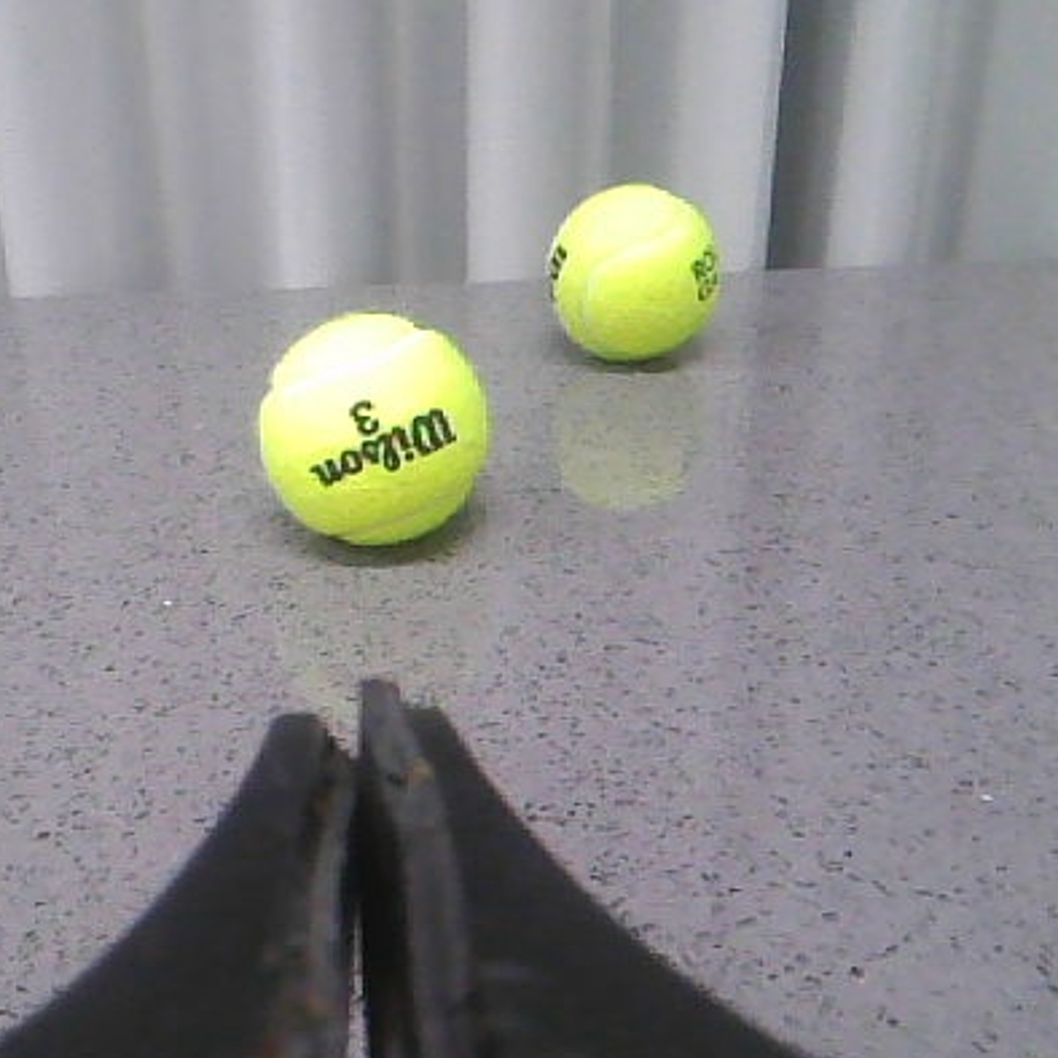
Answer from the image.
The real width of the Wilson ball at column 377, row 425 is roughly 6.8 cm.
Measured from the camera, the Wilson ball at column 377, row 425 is 37.8 cm away.
